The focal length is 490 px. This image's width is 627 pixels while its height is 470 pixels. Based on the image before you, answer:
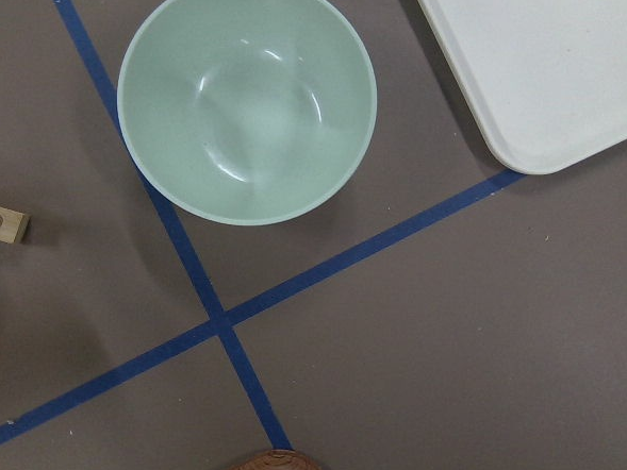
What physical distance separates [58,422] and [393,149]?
26.4 cm

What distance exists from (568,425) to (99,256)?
1.021 feet

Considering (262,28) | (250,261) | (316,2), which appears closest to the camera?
(316,2)

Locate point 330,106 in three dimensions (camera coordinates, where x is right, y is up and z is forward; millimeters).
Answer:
(10, 75, 290)

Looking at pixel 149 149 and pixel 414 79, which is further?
pixel 414 79

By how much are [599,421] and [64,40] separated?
0.414m

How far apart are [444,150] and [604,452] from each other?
21.7cm

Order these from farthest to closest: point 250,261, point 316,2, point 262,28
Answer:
point 250,261 → point 262,28 → point 316,2

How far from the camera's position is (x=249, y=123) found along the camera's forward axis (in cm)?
29.9

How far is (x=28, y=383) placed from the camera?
297 millimetres

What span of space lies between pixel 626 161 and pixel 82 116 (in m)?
0.351

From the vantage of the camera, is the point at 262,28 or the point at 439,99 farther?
the point at 439,99

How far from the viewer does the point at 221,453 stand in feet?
0.979

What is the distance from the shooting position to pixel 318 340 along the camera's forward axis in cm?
30.6

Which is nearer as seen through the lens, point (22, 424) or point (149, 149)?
point (149, 149)

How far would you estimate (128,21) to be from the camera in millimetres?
314

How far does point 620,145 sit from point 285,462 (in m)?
0.294

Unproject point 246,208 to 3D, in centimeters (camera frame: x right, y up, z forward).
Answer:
(-3.7, 1.4, 27.1)

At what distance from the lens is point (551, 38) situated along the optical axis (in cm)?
32.2

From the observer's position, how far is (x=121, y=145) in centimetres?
30.8

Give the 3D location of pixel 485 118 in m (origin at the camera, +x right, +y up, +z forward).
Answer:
(0.109, 0.073, 0.309)

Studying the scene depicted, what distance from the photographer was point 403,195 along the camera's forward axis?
314mm

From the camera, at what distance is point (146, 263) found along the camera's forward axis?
304 mm
